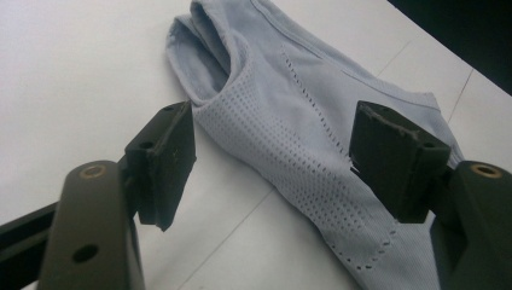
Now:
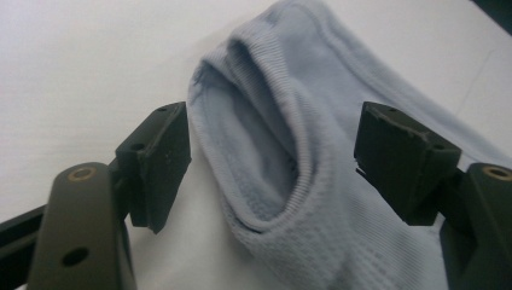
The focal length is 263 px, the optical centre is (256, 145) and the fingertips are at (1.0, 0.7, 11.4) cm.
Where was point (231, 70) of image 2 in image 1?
[194, 26]
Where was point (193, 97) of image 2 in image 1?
[169, 43]
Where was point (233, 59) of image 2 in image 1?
[195, 18]
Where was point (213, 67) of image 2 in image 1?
[182, 23]
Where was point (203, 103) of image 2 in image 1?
[176, 50]
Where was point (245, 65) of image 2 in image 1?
[204, 23]
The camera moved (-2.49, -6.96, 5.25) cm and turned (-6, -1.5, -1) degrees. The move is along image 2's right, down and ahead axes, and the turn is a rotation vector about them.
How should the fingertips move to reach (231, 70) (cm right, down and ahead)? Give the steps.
In image 1: (194, 26)
Lens distortion: small
Without the rotation = (194, 26) rotated by (6, 1.5, 1) degrees = (200, -9)
Disparity in y = -9 - 70 = -79 px
Pixels from centre = -9 - 145 = -154 px
Depth = (focal length * move down - pixels from centre * move ahead) / disparity = (263 * (-6.96) - (-154) * 5.25) / (-79) = (-1830.48 - (-808.5)) / (-79) = -1021.98 / (-79) = 12.9 cm
Right of the camera = (x - centre x) * depth / focal length = (231 - 256) * 12.9 / 263 = -1.2 cm
Down from the camera = (y - centre y) * depth / focal length = (70 - 145) * 12.9 / 263 = -3.7 cm
Offset = (right, down, depth) - fingertips = (-1.2, -3.7, 12.9) - (1.0, 0.7, 11.4) = (-2.2, -4.4, 1.5) cm
If I closed now, would that point be between the fingertips? no
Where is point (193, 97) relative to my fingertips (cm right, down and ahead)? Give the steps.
In image 1: (169, 43)
Lens distortion: small
Without the rotation = (169, 43) rotated by (6, 1.5, 1) degrees = (175, 9)
Disparity in y = 9 - 97 = -88 px
Pixels from centre = 9 - 145 = -136 px
Depth = (focal length * move down - pixels from centre * move ahead) / disparity = (263 * (-6.96) - (-136) * 5.25) / (-88) = (-1830.48 - (-714)) / (-88) = -1116.48 / (-88) = 12.7 cm
Right of the camera = (x - centre x) * depth / focal length = (193 - 256) * 12.7 / 263 = -3.0 cm
Down from the camera = (y - centre y) * depth / focal length = (97 - 145) * 12.7 / 263 = -2.3 cm
Offset = (right, down, depth) - fingertips = (-3.0, -2.3, 12.7) - (1.0, 0.7, 11.4) = (-4.0, -3.0, 1.3) cm
If I closed now, would that point be between the fingertips? no
